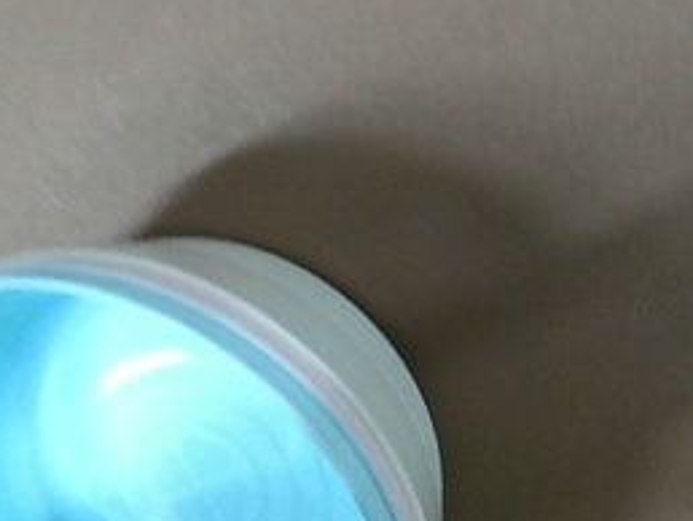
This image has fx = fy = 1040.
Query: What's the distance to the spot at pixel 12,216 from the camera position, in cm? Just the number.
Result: 22.9
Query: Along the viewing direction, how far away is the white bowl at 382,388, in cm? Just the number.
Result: 18.5
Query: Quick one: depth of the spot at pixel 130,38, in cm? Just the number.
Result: 20.8
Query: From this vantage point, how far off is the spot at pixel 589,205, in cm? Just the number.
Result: 18.8
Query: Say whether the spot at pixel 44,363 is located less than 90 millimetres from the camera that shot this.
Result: no
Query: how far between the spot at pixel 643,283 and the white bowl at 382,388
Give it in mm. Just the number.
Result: 51
